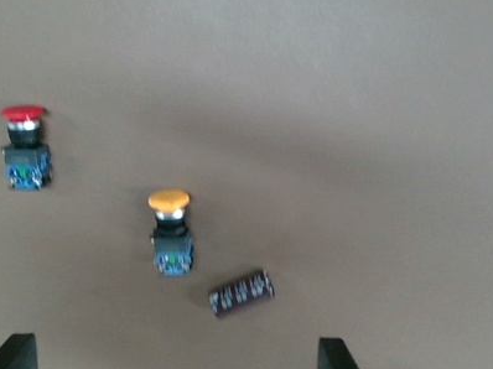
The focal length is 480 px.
- In the wrist camera image, does the red button @ 25,146 need to be moved right or left to be at the yellow button @ 172,230?
- right
- In the image, should the yellow button @ 172,230 move up or down to reach the red button @ 25,146?
- up
